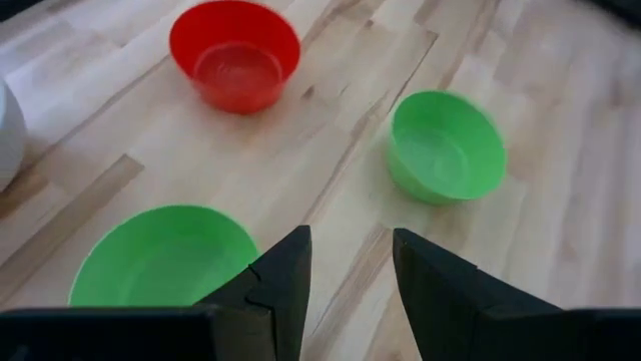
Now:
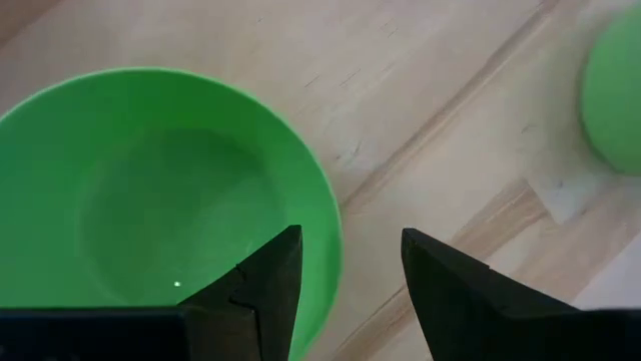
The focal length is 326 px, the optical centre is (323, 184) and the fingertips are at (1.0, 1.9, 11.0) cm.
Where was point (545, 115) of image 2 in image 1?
[378, 186]
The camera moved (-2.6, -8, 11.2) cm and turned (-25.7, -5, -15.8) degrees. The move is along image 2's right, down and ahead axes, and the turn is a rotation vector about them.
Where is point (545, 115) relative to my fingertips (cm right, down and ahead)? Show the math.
In image 1: (378, 186)
Lens distortion: small
With the camera's turn undone = (378, 186) rotated by (25.7, 5, 15.8) degrees = (433, 52)
Shift in x = 433 − 545 = -112 px
Pixels from centre = 433 − 323 = 110 px
Depth = (focal length × move right − pixels from centre × move ahead) ÷ shift = (326 × (-2.6) − 110 × 11.2) ÷ (-112) = (-847.6 − 1232) ÷ (-112) = -2079.6 ÷ (-112) = 18.6 cm
Right of the camera ≈ 12.9 cm
Down from the camera ≈ -4.0 cm
From the fingertips = (right, down, depth) − fingertips = (12.9, -4.0, 18.6) − (1.0, 1.9, 11.0) = (11.9, -5.9, 7.6) cm
Between the fingers? no
